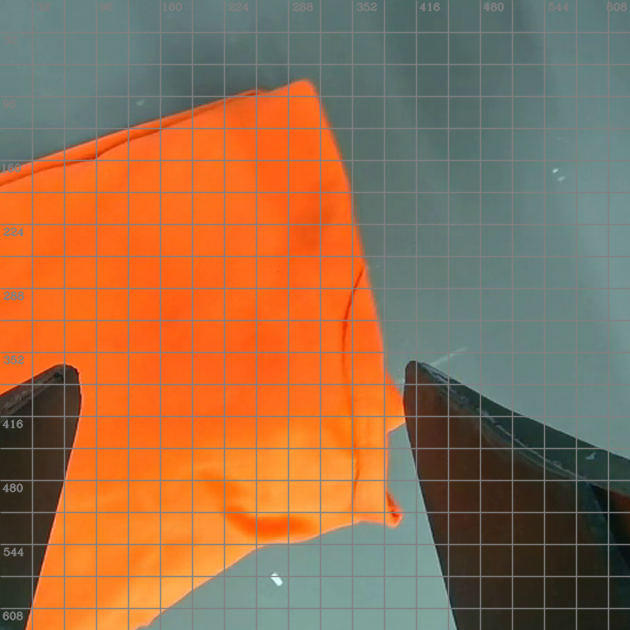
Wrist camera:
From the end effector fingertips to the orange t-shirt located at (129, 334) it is 9.0 cm.
